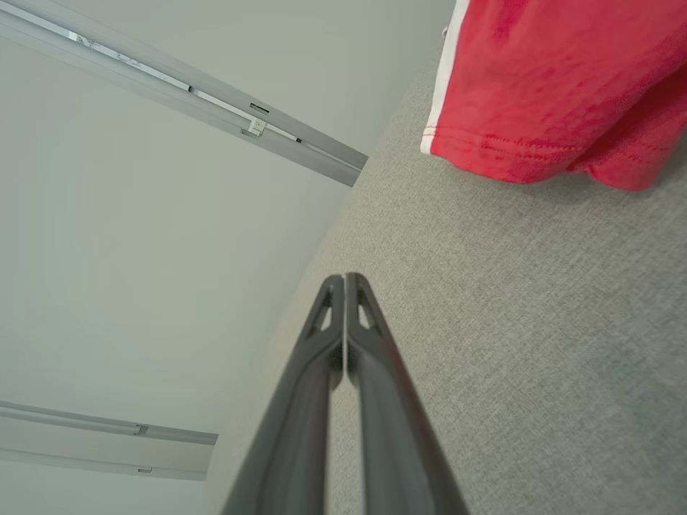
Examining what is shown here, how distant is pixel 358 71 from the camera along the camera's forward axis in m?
0.636

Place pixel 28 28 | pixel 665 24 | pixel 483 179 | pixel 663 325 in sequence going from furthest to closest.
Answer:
pixel 28 28 > pixel 483 179 > pixel 663 325 > pixel 665 24

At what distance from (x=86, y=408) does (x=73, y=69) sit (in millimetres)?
930

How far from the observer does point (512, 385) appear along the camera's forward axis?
161 millimetres

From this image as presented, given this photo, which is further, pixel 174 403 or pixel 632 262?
pixel 174 403

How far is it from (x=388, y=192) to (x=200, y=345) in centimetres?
78.9

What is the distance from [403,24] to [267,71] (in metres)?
0.249

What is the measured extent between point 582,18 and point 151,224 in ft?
2.542

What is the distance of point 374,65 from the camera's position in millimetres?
634

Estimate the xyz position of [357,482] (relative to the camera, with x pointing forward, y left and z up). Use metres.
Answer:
(0.229, -0.009, -0.146)

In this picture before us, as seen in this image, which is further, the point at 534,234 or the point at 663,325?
the point at 534,234

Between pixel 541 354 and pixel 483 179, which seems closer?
pixel 541 354

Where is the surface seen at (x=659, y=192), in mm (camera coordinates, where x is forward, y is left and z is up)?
(135, -121, 25)

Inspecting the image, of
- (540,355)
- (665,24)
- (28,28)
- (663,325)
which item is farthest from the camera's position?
(28,28)

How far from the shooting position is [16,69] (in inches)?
21.19

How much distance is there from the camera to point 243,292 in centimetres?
85.5

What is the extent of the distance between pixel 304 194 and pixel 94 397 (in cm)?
86.0

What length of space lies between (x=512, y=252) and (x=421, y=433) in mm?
149

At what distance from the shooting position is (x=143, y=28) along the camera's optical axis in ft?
1.795

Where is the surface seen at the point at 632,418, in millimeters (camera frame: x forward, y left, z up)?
(121, -100, -56)

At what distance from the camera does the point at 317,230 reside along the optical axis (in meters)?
0.791

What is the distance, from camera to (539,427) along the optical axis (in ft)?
0.480

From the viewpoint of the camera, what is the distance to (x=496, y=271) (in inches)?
7.42
